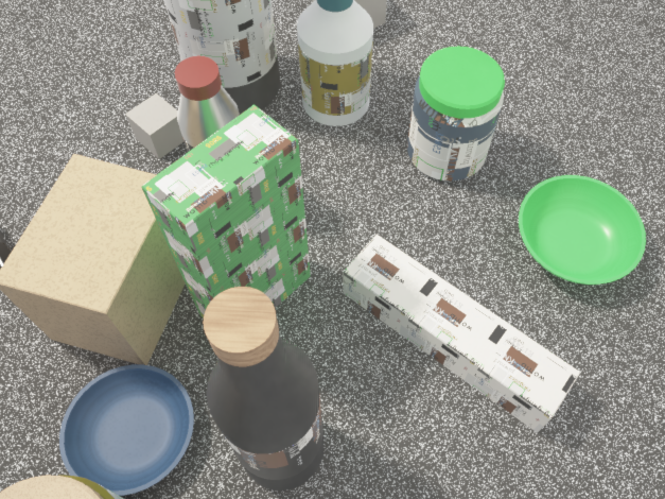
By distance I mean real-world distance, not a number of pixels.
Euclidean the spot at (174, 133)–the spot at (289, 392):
34.5 cm
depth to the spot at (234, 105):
50.0 cm
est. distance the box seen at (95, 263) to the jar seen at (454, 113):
28.6 cm
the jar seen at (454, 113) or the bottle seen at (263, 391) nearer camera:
the bottle
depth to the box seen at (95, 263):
44.3 cm
